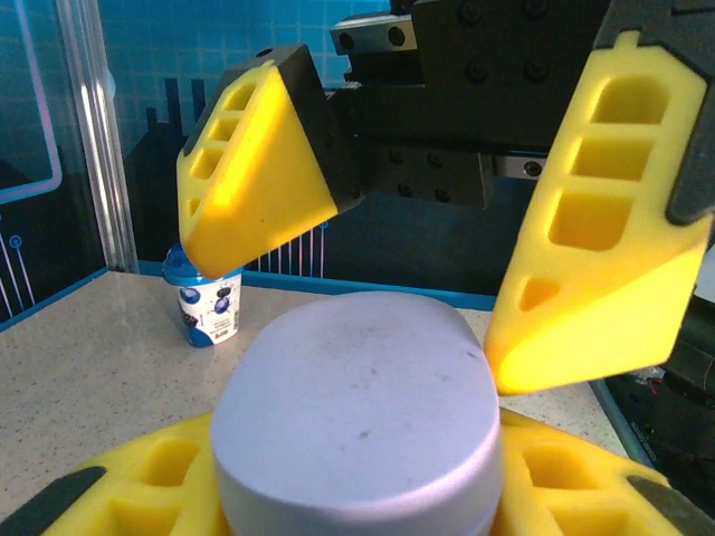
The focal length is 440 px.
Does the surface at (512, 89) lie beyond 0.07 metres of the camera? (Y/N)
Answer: Y
